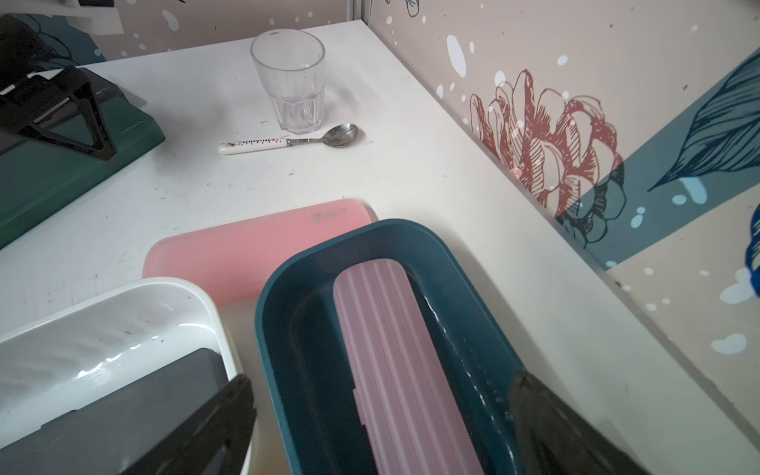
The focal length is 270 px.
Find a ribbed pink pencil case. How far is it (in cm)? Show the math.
Pixel: (410, 416)
Edges: (354, 394), (439, 361)
Apparent size = sqrt((439 - 354)^2 + (394 - 361)^2) = 91 px
Real size ≈ 7.4 cm
Distance = focal length * real size / apparent size = 270 * 7.4 / 91 = 22.0 cm
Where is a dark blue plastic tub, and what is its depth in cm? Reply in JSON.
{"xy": [307, 368], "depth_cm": 23.2}
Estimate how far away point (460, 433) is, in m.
0.204
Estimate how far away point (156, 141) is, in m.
0.322
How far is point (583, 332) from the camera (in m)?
0.288
